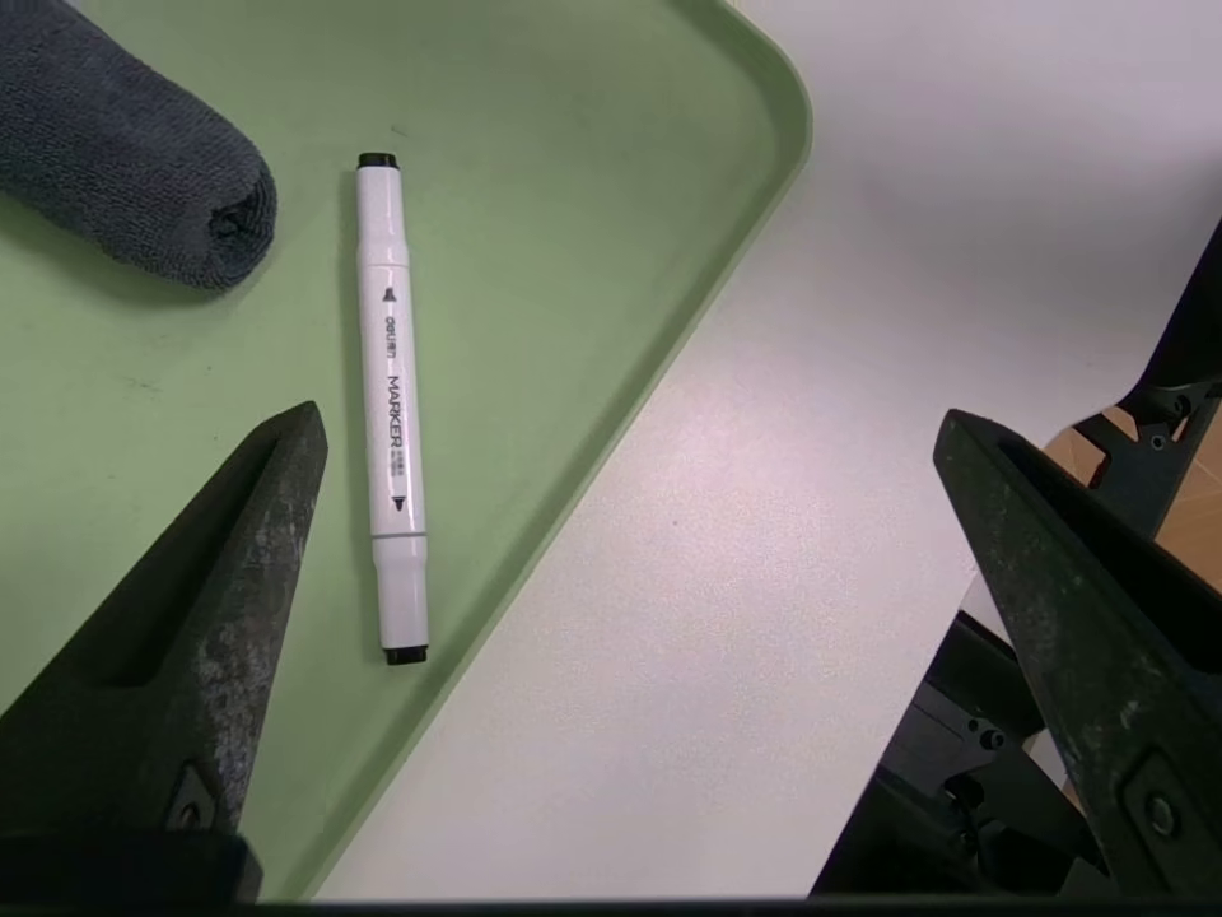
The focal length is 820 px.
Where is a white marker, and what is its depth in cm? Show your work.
Location: (381, 256)
Edges: (377, 154), (405, 662)
Size in pixels = sqrt((405 - 377)**2 + (662 - 154)**2) = 509 px
Physical size ~ 15.3 cm
Distance from the camera = focal length * physical size / size in pixels = 820 * 15.3 / 509 = 24.6 cm
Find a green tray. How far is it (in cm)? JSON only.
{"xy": [13, 392], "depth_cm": 23.0}
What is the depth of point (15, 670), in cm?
22.2
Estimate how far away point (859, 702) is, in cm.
28.3
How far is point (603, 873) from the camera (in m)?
0.255
